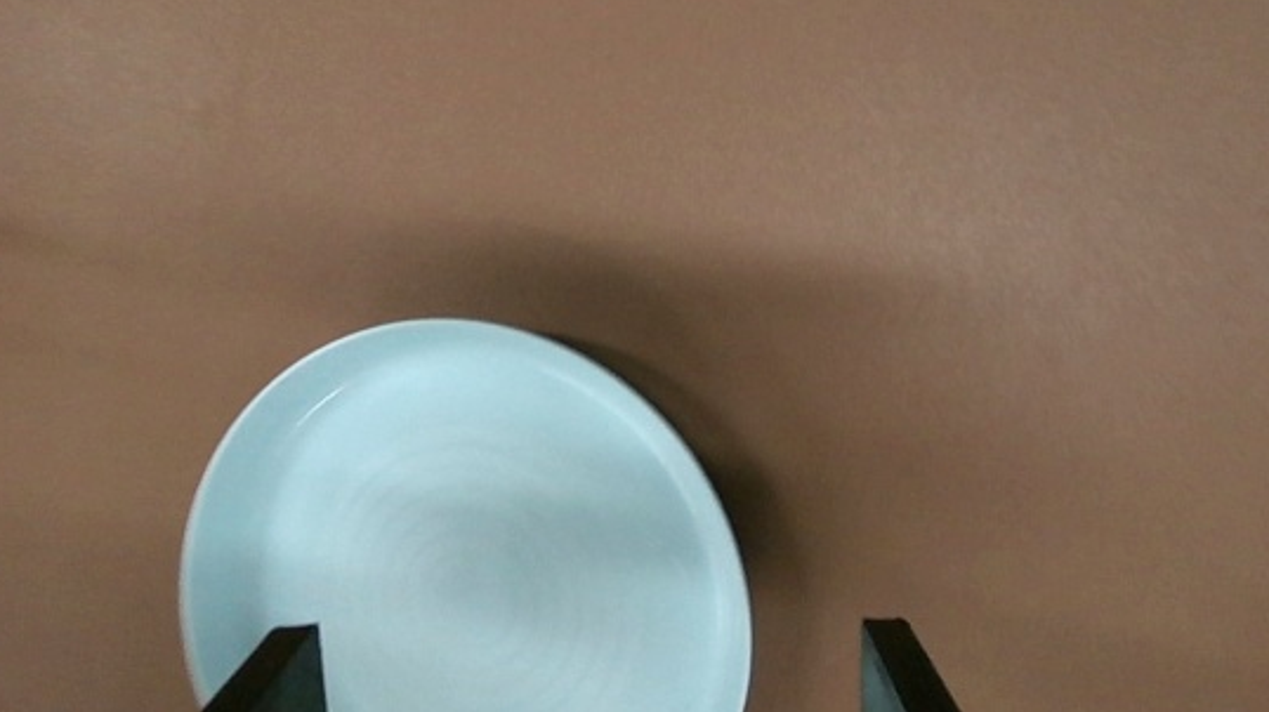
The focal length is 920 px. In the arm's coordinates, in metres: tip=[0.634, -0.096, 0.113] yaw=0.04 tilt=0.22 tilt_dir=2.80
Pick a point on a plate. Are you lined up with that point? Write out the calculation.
Plate: at (501, 538)
Going straight down, the gripper lands at: (689, 491)
Offset right in the picture ≈ -0.064 m
Offset up in the picture ≈ -0.020 m
Picture right, in the arm's axes = (cos(yaw), sin(yaw)) = (cos(0.04), sin(0.04)) = (0.999, 0.040)
Picture up, in the arm's axes = (-sin(yaw), cos(yaw)) = (-0.040, 0.999)
Move = offset right × picture right + offset up × picture up = -0.064 × (0.999, 0.040) + (-0.020) × (-0.040, 0.999) = (-0.063, -0.023) m
New position = tip + move = (0.634, -0.096) + (-0.063, -0.023) = (0.571, -0.119) m
Length of the move = √((-0.063)² + (-0.023)²) = 0.067 m
Lined up (within 0.02 m)? 0.067 ≥ 0.02, so no
